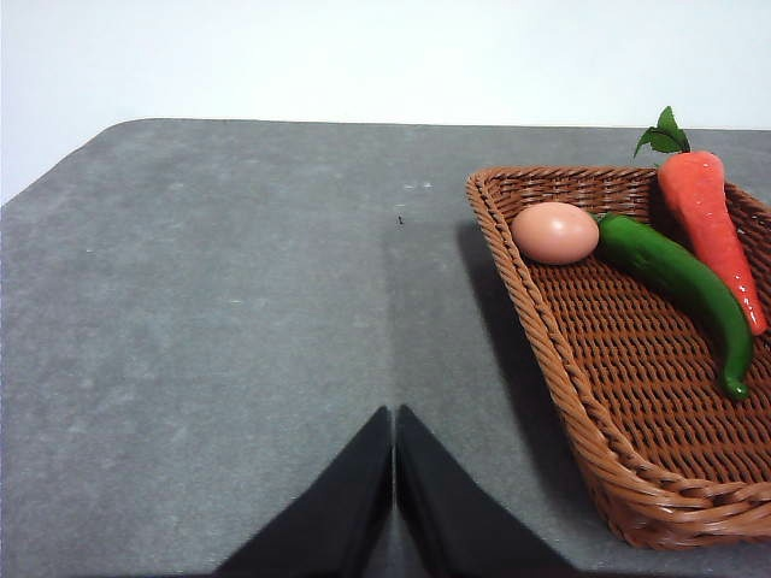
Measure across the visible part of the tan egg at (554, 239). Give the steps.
Real size ≈ 4.3 cm
Opposite edges: (554, 202), (554, 264)
Size in the image = 264 − 202 = 62 px
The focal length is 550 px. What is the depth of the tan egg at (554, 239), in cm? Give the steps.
Distance from the camera = focal length × real size / size in the image = 550 × 4.3 / 62 = 38.1 cm
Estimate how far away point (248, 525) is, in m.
0.233
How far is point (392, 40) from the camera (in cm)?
67.1
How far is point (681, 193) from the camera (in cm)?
37.6
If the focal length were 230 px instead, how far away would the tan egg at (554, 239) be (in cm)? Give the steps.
Distance from the camera = focal length × real size / size in the image = 230 × 4.3 / 62 = 16.0 cm
